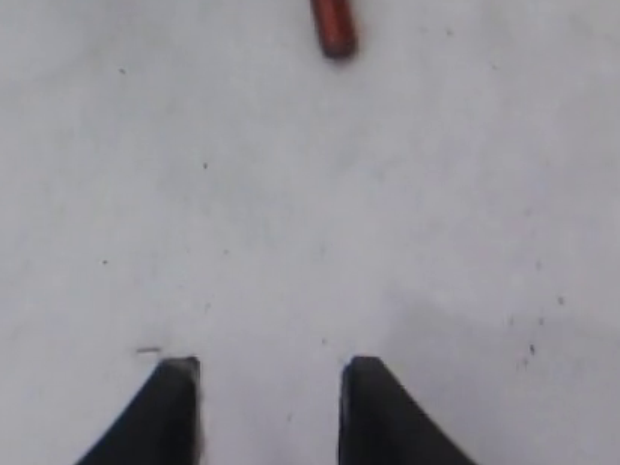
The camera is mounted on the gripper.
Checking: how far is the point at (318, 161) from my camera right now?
From where the picture was taken, the point at (318, 161) is about 181 mm away.

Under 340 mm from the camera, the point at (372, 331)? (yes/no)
Yes.

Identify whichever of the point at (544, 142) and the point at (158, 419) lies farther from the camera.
Looking at the point at (544, 142) and the point at (158, 419), the one further back is the point at (544, 142).

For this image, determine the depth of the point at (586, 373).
The depth of the point at (586, 373) is 172 mm.

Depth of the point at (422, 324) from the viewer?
The point at (422, 324) has a depth from the camera of 178 mm.

